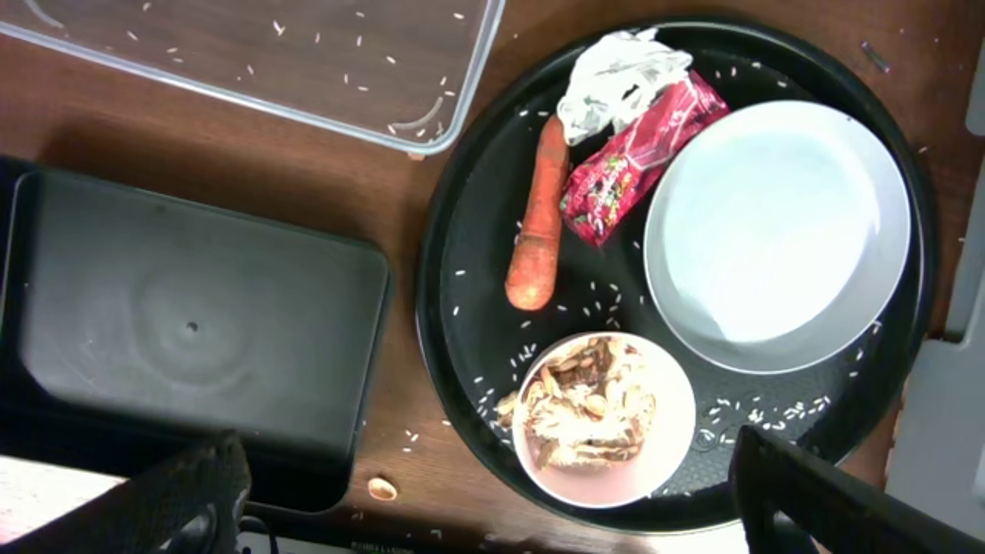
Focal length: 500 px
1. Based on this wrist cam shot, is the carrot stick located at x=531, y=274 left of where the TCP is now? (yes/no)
No
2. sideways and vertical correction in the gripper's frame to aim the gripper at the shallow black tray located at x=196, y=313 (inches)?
8.2 left, 4.0 down
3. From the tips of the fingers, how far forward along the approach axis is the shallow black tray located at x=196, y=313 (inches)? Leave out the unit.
9.0
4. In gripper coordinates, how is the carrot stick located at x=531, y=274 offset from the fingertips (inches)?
1.0 right, 2.7 down, 8.7 forward
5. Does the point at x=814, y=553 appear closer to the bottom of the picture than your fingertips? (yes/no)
Yes
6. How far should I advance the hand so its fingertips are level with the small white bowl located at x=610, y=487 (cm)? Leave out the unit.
17.3
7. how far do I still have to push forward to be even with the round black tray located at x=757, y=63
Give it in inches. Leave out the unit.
11.7
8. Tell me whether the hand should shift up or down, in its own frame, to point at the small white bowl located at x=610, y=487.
down
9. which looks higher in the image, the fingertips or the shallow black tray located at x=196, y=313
The shallow black tray located at x=196, y=313
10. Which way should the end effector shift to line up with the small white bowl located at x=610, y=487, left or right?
right
